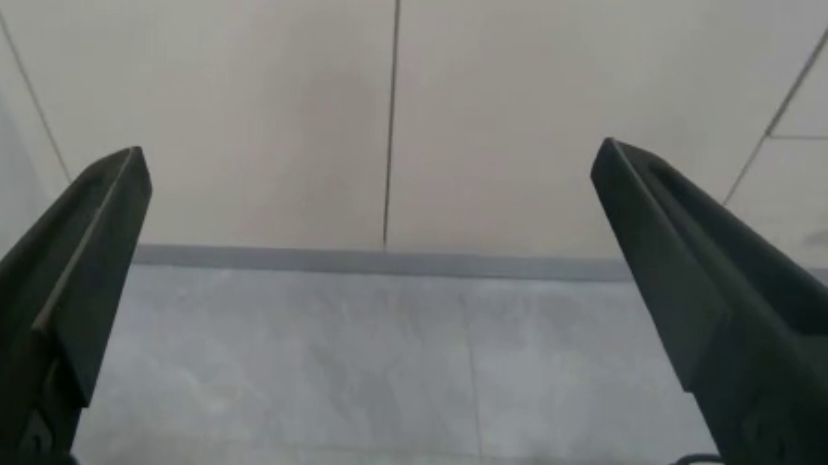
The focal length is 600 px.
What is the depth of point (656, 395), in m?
0.754
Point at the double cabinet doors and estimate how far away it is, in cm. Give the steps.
Pixel: (386, 36)
Opposite edges: (17, 53), (808, 53)
Span in pixels = 808 - 17 = 791 px
True span ≈ 79.4 cm
Depth = focal length · true span / span in pixels = 600 · 79.4 / 791 = 60.2 cm
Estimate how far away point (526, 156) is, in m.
0.678
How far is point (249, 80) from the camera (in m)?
0.628
